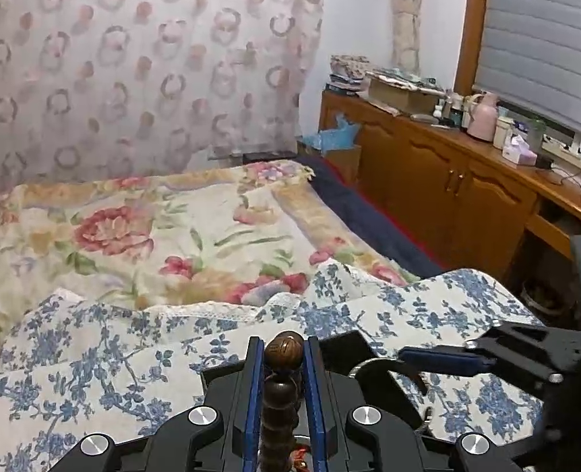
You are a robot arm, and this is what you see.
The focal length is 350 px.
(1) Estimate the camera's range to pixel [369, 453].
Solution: 0.06m
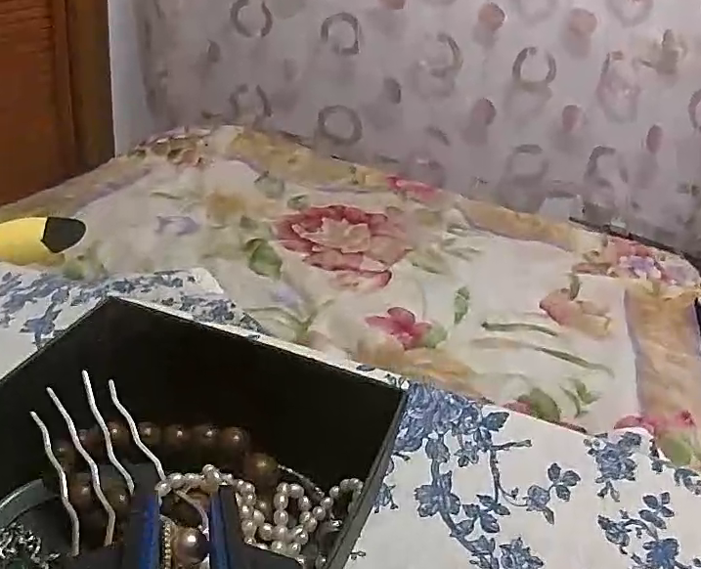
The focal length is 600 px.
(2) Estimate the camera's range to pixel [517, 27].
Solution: 1.79m
